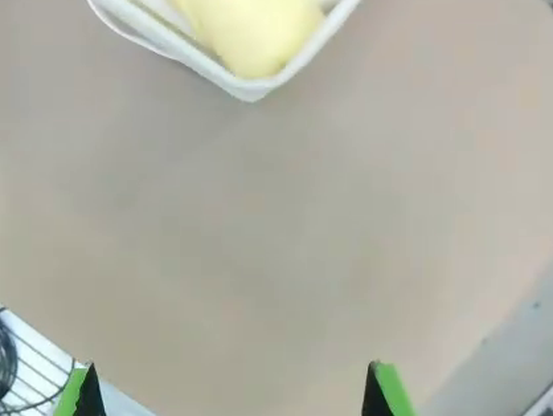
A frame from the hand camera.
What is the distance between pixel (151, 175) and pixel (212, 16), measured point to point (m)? 0.16 m.
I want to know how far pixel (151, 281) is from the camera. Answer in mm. 434 mm.
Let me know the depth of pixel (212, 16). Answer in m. 0.32 m.
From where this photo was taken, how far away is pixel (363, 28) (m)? 0.41 m.
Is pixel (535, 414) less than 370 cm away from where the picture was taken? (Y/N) Y.
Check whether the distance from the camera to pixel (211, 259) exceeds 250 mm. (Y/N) Y.
